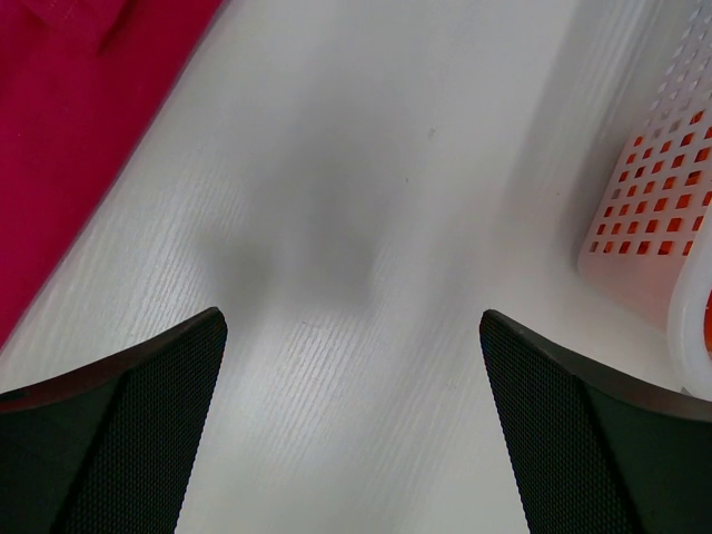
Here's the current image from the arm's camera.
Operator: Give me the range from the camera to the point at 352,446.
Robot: 245 millimetres
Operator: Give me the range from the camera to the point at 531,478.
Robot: 108 millimetres
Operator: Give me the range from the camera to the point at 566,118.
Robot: 246 millimetres
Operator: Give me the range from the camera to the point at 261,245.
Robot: 219 millimetres
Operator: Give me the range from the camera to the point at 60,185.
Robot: 191 millimetres
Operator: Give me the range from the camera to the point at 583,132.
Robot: 249 millimetres
